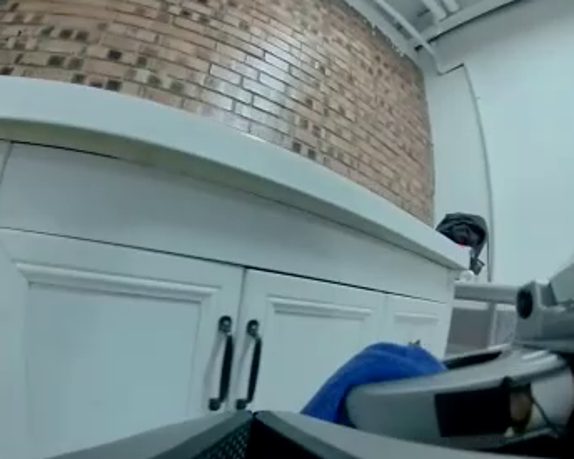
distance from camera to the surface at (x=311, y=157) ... 40.5 inches
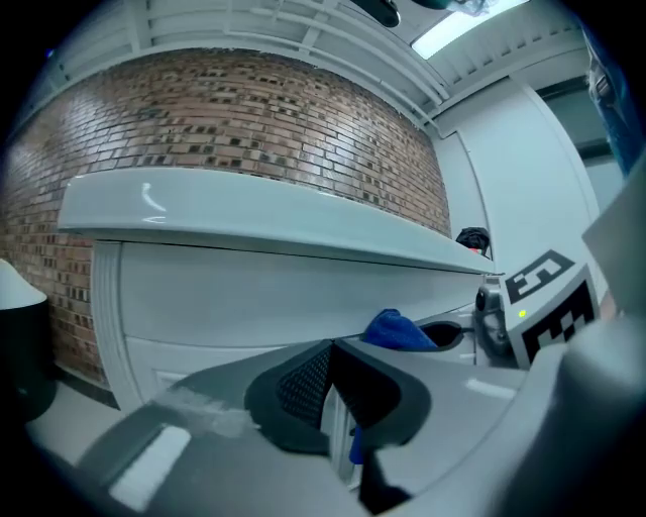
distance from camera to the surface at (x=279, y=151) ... 23.7 inches
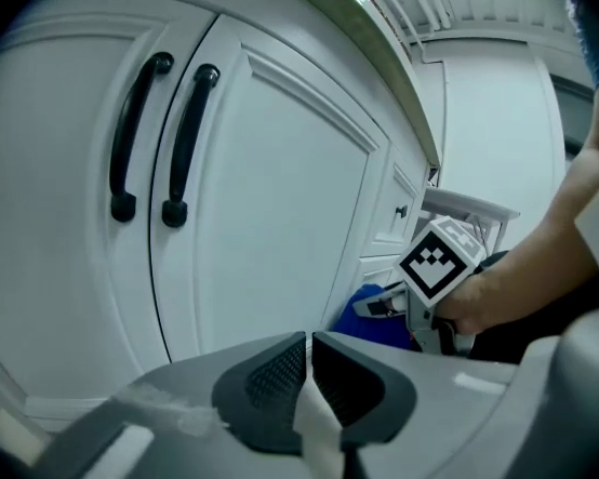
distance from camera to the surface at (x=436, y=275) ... 5.3 inches
